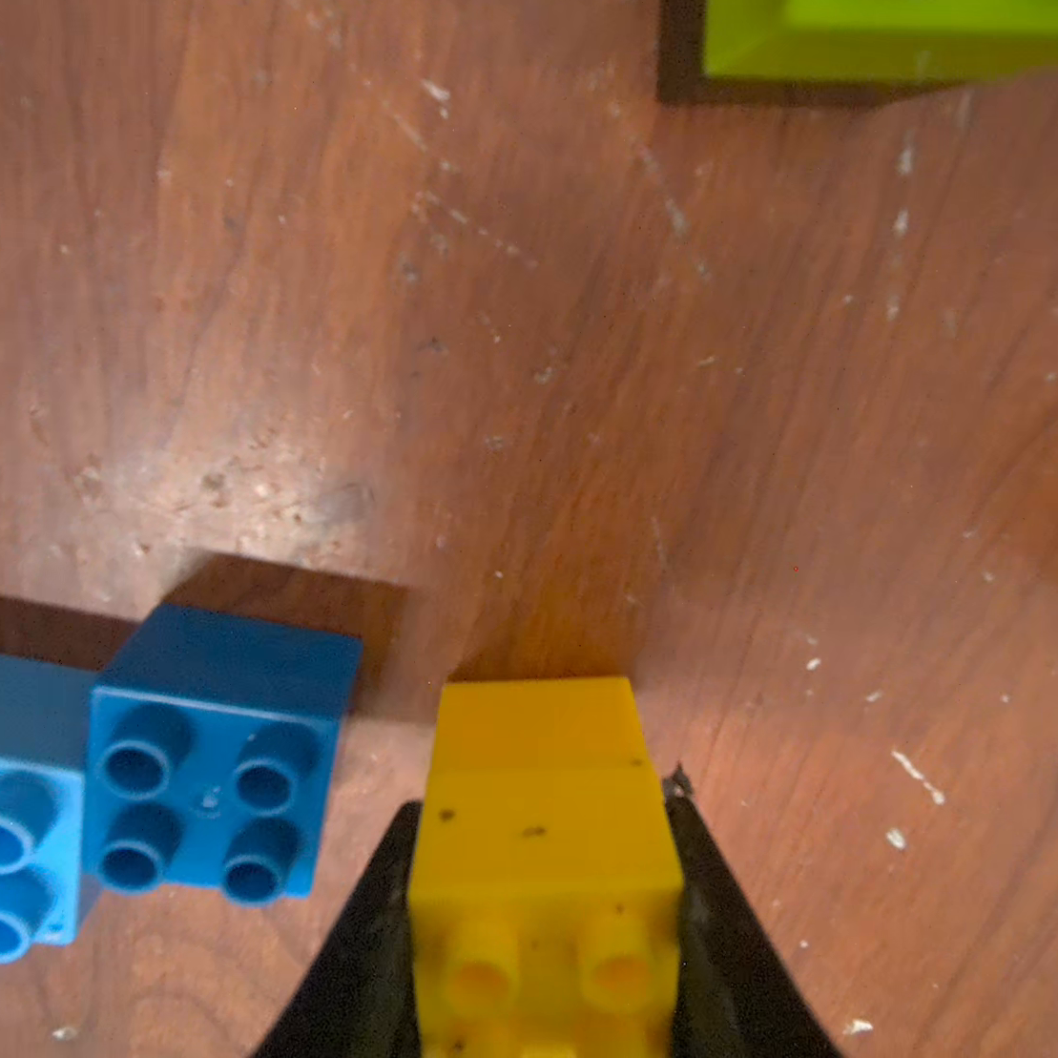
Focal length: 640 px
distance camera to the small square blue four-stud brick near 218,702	0.08 m
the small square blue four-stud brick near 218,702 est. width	0.03 m
